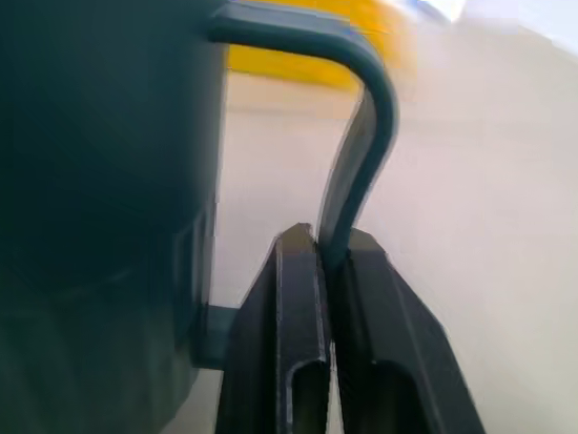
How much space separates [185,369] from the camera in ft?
0.290

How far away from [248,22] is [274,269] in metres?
0.039

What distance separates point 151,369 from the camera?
0.079 m

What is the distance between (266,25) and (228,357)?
0.048 m

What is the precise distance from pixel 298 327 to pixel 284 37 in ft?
0.138

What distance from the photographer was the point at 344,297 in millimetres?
68

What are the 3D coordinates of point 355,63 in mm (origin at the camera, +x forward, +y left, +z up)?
(62, -10, 23)

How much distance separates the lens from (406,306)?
0.066 metres

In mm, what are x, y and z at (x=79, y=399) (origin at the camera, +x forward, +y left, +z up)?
(72, 38, -33)

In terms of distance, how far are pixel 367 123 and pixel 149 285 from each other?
0.148 ft

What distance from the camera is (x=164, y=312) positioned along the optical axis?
7.5 centimetres

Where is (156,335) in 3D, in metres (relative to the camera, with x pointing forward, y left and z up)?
(0.075, 0.024, -0.022)

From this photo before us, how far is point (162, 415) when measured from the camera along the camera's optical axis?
90mm

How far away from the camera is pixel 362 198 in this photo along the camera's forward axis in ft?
0.237

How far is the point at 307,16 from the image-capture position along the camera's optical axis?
0.062m

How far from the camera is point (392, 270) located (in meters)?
0.072
